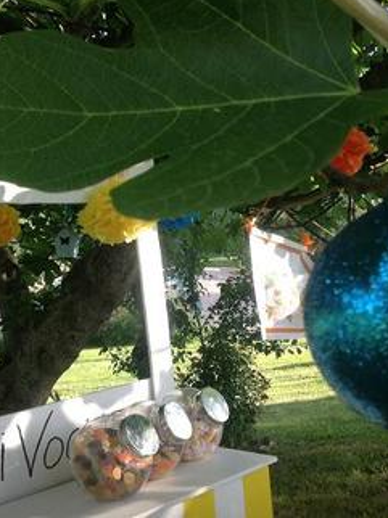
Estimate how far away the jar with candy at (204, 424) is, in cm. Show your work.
Edges: (203, 387), (202, 458)
Real size: about 11.9 cm
Size in the image = sqrt((203 - 202)^2 + (458 - 387)^2) = 71 px
Focal length: about 800 px
Depth = focal length * real size / size in the image = 800 * 11.9 / 71 = 134.1 cm
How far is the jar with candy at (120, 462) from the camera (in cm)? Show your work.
Edges: (70, 450), (158, 450)
Real size: about 12.8 cm
Size in the image = 158 - 70 = 88 px
Depth = focal length * real size / size in the image = 800 * 12.8 / 88 = 116.4 cm
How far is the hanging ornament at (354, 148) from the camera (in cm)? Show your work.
Edges: (365, 133), (340, 174)
Real size: about 3.5 cm
Size in the image = sqrt((365 - 340)^2 + (174 - 133)^2) = 48 px
Depth = focal length * real size / size in the image = 800 * 3.5 / 48 = 58.3 cm
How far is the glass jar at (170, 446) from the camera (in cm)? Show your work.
Edges: (145, 402), (161, 478)
Real size: about 12.1 cm
Size in the image = sqrt((161 - 145)^2 + (478 - 402)^2) = 78 px
Depth = focal length * real size / size in the image = 800 * 12.1 / 78 = 124.1 cm
